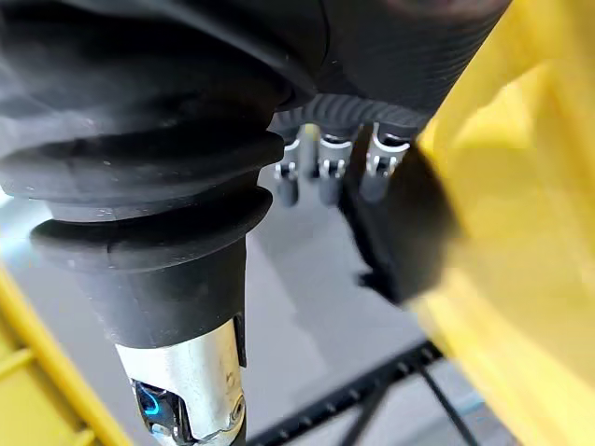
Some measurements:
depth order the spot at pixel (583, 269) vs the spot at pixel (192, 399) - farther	The spot at pixel (583, 269).
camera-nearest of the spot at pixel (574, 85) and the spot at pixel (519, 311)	The spot at pixel (574, 85).
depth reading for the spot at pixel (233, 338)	7.7 centimeters.
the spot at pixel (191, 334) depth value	6.7 centimeters.
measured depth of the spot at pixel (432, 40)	7.5 centimeters.
